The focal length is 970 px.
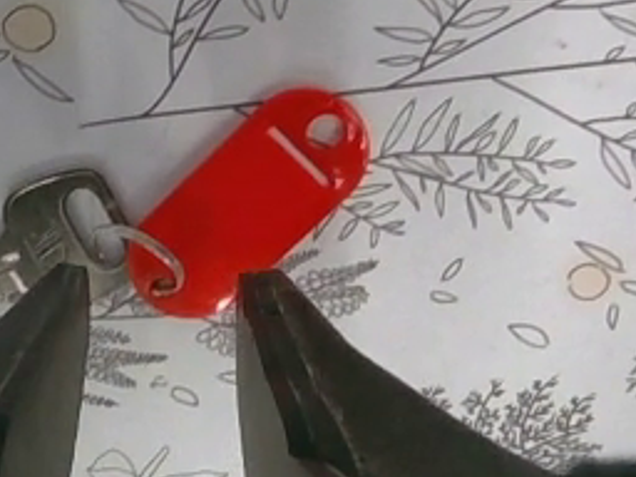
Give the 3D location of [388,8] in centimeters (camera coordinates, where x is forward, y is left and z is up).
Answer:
(15.8, -1.1, 3.7)

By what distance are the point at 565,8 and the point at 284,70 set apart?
4.6 cm

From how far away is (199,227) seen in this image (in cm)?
16.5

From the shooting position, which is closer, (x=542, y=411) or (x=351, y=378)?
(x=351, y=378)

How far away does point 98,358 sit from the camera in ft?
0.575

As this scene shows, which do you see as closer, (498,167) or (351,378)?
(351,378)

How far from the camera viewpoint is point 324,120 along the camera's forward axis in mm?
162

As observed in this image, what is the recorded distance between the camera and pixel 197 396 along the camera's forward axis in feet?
0.591

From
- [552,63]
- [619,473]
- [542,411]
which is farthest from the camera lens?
[542,411]

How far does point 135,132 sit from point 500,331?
7.5 centimetres

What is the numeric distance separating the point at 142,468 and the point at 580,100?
103 mm

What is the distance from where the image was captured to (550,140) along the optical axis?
169 millimetres

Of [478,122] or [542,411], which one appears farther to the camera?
[542,411]

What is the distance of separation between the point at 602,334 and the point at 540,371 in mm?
13

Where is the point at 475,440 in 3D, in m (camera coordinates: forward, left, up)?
(0.088, -0.013, -0.017)

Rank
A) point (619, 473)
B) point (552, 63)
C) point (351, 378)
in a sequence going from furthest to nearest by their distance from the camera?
point (552, 63) > point (351, 378) > point (619, 473)

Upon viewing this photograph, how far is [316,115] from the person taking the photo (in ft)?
0.528

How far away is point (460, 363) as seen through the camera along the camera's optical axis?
184mm

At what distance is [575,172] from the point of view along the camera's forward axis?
172 mm

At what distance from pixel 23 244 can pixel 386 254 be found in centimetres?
6.4

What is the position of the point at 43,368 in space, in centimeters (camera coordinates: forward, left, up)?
(10.1, 2.9, -1.4)

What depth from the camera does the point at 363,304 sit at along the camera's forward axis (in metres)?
0.177
